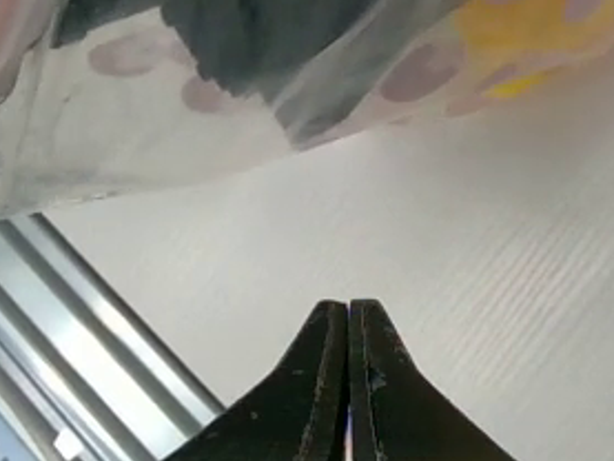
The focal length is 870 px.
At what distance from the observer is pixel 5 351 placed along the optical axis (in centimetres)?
46.6

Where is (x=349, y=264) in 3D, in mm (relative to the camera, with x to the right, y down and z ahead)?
(19, 15, 386)

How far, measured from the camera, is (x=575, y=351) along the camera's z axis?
1.124 feet

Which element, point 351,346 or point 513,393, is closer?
point 351,346

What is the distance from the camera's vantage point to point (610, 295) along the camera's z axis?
337 millimetres

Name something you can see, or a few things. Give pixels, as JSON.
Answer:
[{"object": "bag", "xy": [171, 80]}]

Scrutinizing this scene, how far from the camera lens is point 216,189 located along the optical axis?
416 mm

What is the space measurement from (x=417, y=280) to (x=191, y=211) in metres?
0.118

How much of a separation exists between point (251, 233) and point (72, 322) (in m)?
0.110

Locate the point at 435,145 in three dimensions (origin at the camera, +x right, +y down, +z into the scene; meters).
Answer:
(0.056, -0.037, 0.370)

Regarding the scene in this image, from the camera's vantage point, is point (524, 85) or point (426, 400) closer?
point (426, 400)

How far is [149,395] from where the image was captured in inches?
16.82

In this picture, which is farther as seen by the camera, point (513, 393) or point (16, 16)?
point (513, 393)

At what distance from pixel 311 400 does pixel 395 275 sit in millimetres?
280

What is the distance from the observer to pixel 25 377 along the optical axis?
0.460 m

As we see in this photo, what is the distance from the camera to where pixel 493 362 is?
1.171 feet

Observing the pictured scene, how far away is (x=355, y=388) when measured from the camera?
0.347ft
